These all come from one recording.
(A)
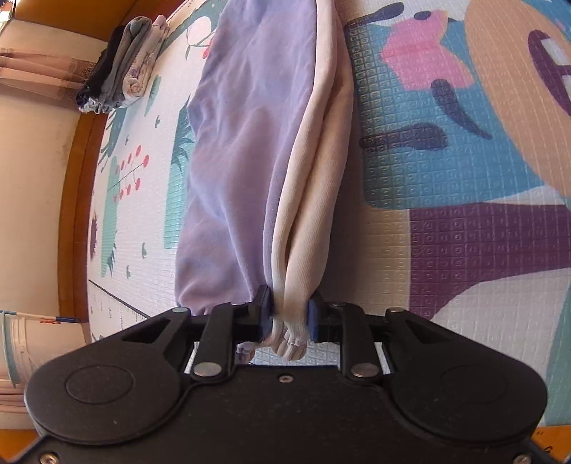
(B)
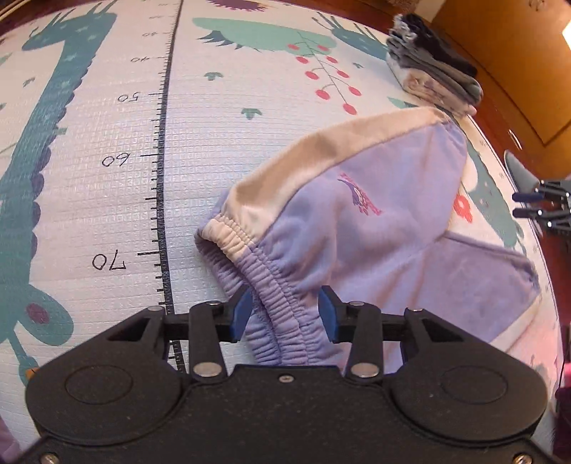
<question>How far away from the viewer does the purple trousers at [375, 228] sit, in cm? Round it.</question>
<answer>24cm</answer>
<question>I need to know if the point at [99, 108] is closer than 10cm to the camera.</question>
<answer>no</answer>
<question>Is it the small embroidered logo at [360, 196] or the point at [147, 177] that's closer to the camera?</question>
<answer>the point at [147, 177]</answer>
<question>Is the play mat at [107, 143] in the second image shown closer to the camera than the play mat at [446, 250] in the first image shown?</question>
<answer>no</answer>
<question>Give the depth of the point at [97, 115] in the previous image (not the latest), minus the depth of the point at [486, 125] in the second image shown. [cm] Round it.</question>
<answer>44cm</answer>
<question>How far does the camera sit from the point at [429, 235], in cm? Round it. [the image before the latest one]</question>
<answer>14cm</answer>
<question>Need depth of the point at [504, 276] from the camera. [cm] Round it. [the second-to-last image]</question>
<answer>11cm</answer>
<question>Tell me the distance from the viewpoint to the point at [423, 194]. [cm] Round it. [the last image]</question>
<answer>31cm</answer>
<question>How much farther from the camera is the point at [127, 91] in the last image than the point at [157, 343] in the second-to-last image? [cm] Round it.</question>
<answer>19cm</answer>
